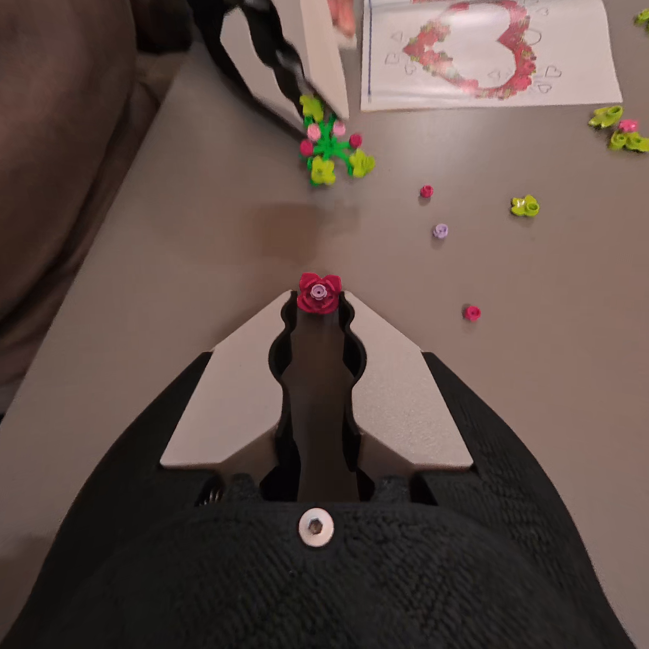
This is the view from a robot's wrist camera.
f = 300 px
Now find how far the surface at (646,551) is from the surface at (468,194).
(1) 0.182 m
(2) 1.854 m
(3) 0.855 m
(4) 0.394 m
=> (1)
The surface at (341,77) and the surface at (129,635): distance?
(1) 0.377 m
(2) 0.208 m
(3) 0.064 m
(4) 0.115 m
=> (2)
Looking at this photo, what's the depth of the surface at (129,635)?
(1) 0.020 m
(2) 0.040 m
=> (2)
